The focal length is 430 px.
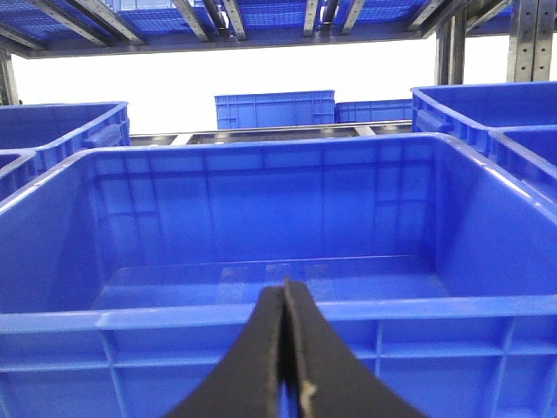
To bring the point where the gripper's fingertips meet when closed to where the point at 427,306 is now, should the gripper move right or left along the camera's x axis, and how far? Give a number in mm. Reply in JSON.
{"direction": "right", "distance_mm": 71}

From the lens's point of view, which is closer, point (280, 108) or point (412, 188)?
point (412, 188)

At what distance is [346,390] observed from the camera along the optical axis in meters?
0.067

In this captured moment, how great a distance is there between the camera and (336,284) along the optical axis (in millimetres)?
508

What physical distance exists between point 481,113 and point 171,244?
63.5cm

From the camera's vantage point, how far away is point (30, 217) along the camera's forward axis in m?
0.381

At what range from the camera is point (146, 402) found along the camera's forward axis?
0.235m

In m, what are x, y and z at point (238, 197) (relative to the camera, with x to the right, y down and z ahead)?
(-0.046, -0.002, 0.522)

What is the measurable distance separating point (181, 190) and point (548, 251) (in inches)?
14.87

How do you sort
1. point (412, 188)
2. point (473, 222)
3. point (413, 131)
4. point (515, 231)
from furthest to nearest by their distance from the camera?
point (413, 131) → point (412, 188) → point (473, 222) → point (515, 231)

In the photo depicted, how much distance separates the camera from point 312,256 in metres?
0.554

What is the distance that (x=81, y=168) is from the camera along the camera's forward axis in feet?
1.590

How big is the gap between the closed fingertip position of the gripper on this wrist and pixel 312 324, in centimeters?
2.8

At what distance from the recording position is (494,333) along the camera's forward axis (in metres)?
0.215

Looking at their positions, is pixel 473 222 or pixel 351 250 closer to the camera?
pixel 473 222

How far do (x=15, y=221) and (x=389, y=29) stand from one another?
6.942 ft

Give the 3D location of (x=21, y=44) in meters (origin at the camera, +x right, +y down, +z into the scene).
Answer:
(-1.192, -0.721, 2.024)

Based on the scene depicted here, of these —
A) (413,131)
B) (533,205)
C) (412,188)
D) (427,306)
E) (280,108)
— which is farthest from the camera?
(280,108)

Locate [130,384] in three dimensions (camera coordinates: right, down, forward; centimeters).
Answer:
(-7.7, 9.8, 22.9)

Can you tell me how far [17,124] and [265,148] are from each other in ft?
1.917

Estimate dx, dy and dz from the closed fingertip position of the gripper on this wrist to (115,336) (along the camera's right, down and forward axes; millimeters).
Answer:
(-84, 38, 102)

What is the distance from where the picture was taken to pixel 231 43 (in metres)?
2.132

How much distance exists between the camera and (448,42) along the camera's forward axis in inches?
76.57

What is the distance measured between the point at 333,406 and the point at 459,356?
18.1 cm

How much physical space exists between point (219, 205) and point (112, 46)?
190.9 centimetres

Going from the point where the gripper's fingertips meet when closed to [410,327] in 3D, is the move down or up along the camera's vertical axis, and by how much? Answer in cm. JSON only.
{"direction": "down", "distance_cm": 3.2}
